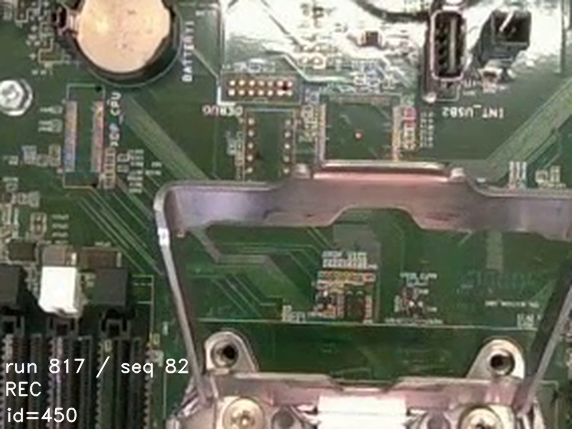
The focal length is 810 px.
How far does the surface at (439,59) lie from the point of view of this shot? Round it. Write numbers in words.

six inches

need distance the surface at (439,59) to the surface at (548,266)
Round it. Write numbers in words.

two inches

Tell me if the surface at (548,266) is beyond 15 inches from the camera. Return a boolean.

false

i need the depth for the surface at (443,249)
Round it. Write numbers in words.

six inches

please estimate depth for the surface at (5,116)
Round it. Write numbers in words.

seven inches

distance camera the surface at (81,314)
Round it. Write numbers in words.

six inches

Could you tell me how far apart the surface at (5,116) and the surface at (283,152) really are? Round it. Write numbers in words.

two inches

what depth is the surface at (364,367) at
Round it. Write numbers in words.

six inches

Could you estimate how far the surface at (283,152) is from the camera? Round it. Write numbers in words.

seven inches

